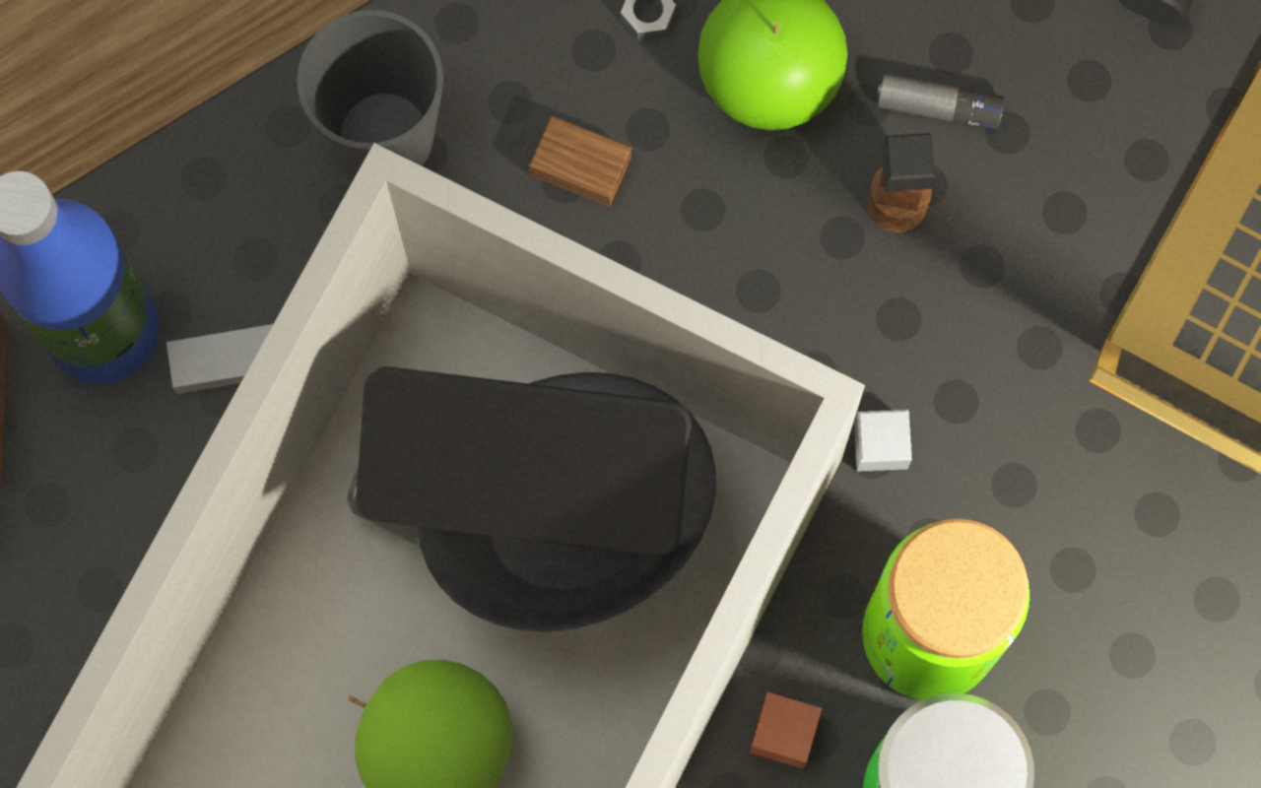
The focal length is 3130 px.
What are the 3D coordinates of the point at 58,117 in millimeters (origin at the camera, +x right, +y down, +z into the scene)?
(-433, -209, 2364)

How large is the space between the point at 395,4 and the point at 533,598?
1.182ft

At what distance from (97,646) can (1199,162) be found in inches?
25.20

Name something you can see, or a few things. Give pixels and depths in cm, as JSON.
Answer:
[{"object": "phone", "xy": [523, 461], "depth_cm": 150.0}, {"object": "jar", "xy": [945, 609], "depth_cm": 145.7}]

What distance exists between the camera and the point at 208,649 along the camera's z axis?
1601 millimetres

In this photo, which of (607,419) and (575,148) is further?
(575,148)

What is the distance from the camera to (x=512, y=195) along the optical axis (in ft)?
5.443

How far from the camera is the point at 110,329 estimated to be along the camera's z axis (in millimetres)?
1552

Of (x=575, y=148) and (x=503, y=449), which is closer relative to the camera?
(x=503, y=449)

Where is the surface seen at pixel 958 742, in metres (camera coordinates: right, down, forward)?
(0.155, 0.165, 1.483)

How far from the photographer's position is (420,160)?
5.390 ft

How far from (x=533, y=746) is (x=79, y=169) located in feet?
3.008

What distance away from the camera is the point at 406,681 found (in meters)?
1.528

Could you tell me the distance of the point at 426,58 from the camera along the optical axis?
1595mm

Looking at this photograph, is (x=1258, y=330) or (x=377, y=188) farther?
(x=1258, y=330)

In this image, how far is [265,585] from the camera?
63.33 inches

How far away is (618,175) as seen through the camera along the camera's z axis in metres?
1.643

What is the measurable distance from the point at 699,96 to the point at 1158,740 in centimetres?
41.6
